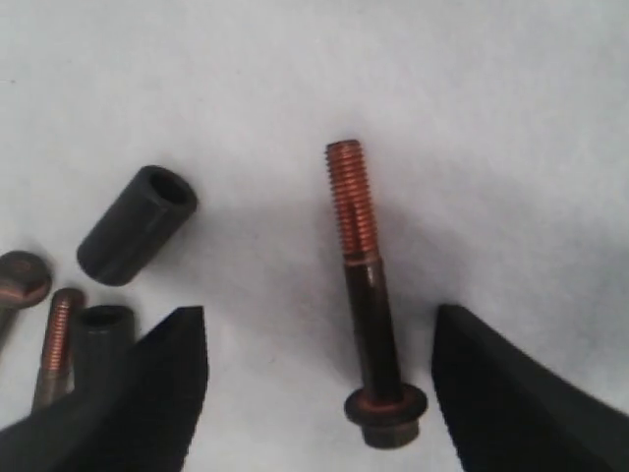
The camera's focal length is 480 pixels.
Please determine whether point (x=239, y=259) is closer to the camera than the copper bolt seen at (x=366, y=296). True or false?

false

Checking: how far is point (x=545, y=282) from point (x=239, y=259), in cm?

approx 7.8 centimeters

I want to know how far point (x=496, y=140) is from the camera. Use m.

The depth is 0.111 meters.

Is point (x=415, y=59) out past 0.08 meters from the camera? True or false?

true

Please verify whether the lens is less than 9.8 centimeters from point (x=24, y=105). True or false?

false

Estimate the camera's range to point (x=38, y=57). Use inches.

5.8 inches from the camera.

